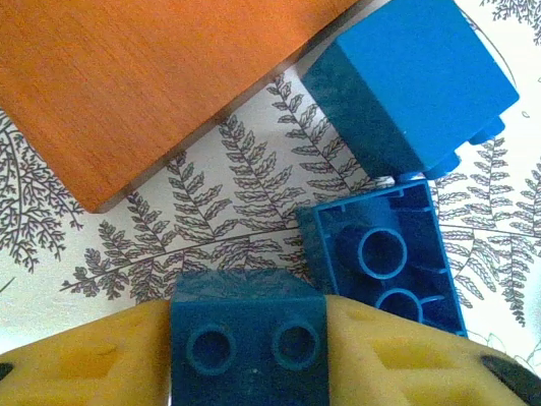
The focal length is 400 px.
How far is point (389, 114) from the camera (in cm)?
9.3
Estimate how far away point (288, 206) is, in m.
0.120
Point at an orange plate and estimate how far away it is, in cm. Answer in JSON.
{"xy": [142, 40], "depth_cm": 10.1}
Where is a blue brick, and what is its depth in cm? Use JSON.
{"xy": [249, 360], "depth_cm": 7.8}
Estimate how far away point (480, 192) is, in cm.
12.7
